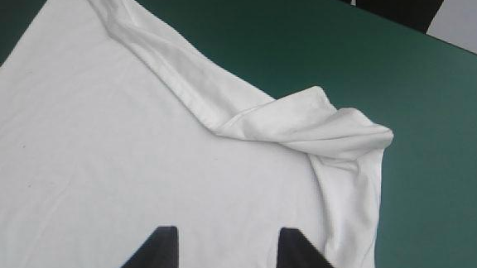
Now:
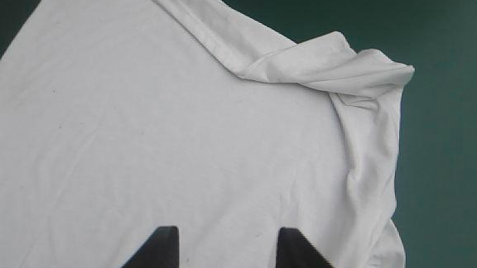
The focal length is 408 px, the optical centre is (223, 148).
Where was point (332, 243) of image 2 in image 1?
out of view
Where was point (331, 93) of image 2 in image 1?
[310, 154]
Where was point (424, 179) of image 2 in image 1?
[403, 248]
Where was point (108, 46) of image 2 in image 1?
[81, 99]
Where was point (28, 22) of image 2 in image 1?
[0, 72]
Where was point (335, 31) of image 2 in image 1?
[315, 86]
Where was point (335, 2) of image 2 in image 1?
[316, 54]
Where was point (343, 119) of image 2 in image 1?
[321, 182]
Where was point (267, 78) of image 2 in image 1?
[244, 136]
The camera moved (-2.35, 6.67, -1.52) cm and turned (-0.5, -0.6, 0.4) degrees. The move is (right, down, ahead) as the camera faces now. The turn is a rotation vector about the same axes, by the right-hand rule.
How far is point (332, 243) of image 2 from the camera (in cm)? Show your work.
Match in image 1: out of view, so can't triangulate
Estimated depth ≈ 42.2 cm
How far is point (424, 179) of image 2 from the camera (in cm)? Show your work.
Match in image 1: (403, 248)
Lens distortion: small
Corrected for the turn = (403, 248) rotated by (0.5, 0.6, -0.4) degrees = (408, 243)
Parallax in y = 243 - 179 = 64 px
Pixels from centre = 243 - 148 = 95 px
Depth = (focal length × move down - pixels from centre × move ahead) / parallax = (408 × 6.67 - 95 × (-1.52)) / 64 = (2721.36 - (-144.4)) / 64 = 2865.76 / 64 = 44.8 cm
